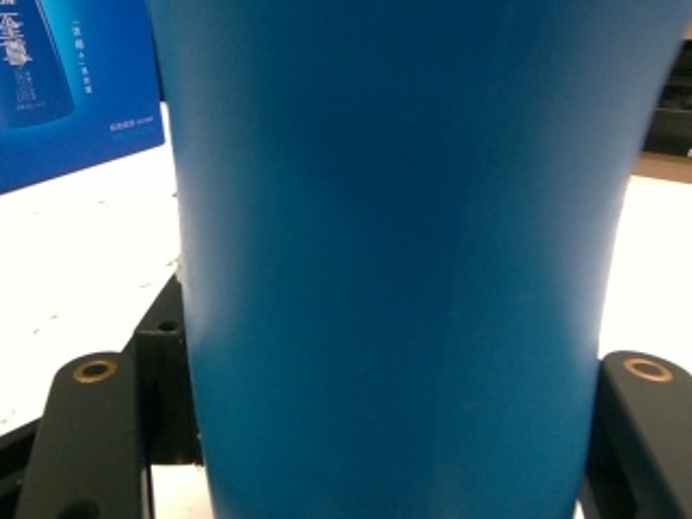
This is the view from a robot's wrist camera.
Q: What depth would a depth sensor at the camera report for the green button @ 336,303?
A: I can't see the green button here.
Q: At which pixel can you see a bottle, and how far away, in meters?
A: 405,217, 0.045 metres
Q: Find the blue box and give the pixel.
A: 5,98
